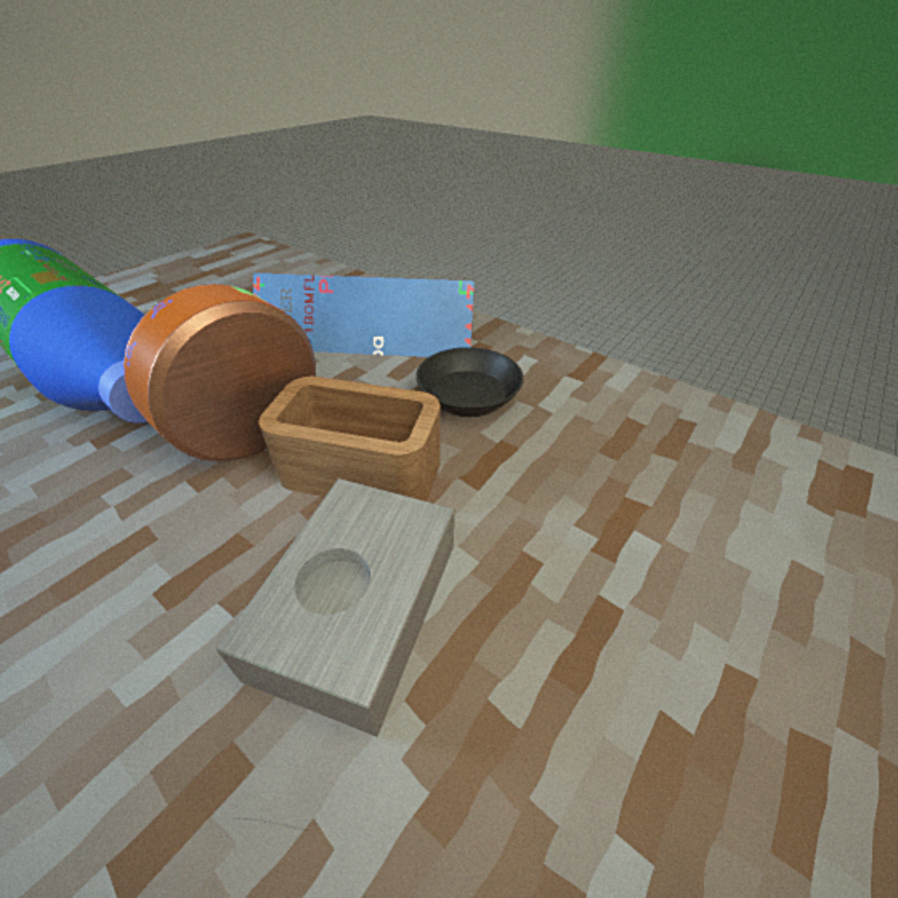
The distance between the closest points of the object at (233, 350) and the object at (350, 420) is 0.004 m.
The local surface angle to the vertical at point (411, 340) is 34 degrees.
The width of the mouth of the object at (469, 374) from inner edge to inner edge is 0.063 m.
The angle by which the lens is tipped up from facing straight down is 47 degrees.
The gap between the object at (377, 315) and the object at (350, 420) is 0.087 m.
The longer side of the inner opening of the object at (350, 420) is 0.065 m.
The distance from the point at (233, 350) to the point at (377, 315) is 0.136 m.
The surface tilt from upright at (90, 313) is 59 degrees.
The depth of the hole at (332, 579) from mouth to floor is 0.008 m.
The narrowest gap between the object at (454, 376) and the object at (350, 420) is 0.022 m.
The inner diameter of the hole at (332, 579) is 0.027 m.
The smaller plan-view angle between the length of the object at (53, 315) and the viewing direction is 49 degrees.
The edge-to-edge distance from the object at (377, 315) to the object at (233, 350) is 0.063 m.
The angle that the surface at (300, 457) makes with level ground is 90 degrees.
